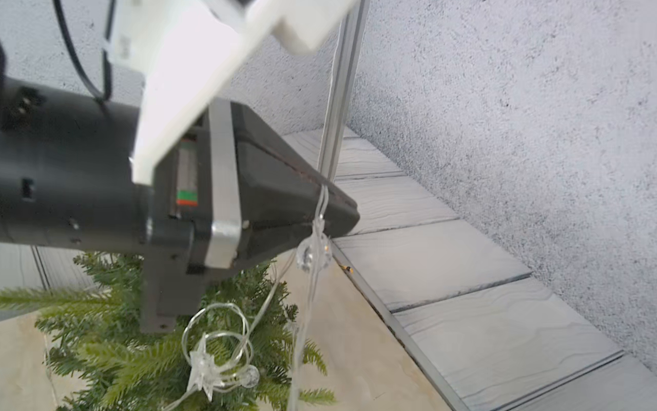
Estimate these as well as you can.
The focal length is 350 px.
Q1. In terms of distance from the camera, does the point at (160,81) exceed the point at (505,139)?
A1. no

Q2. Which is the more distant of the point at (123,363) and the point at (603,406)?
A2. the point at (603,406)

Q3. Check the photo: how much farther is the point at (501,264) than the point at (263,156)? No need to be exact.
A3. 16in

Q4. how far is it the point at (123,363) to the point at (263,156)
No need to be exact.
A4. 7in

Q5. How far from the camera would you say the point at (361,34) is? No need to be exact.
A5. 25in

